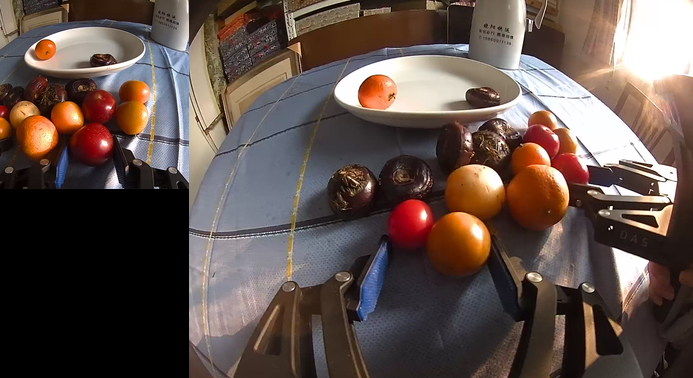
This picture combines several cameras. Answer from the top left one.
The estimated width of the red plum located at (91, 144) is 4 cm.
A string stretched from the white oval plate located at (136, 45) to the red plum located at (91, 144) would measure 23 cm.
Between the white oval plate located at (136, 45) and the large orange located at (37, 137), the one lying at greater depth is the white oval plate.
